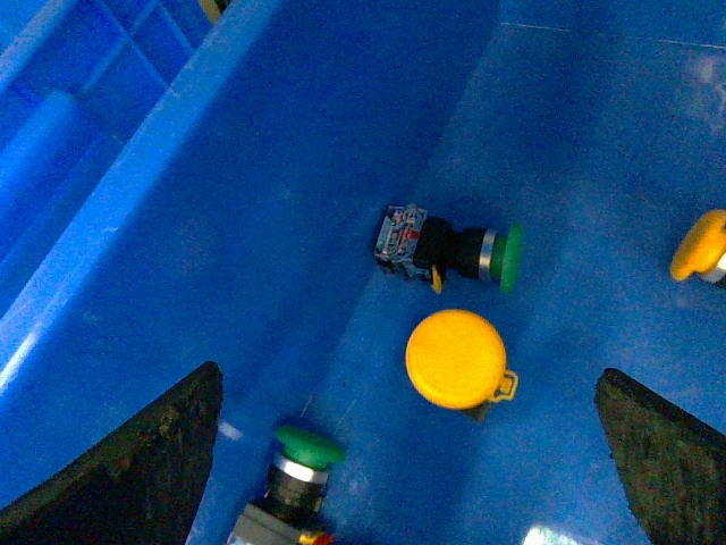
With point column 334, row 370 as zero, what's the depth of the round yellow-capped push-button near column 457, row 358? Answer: -0.070 m
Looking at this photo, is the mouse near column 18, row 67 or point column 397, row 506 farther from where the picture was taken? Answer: mouse not visible
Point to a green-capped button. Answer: column 455, row 245
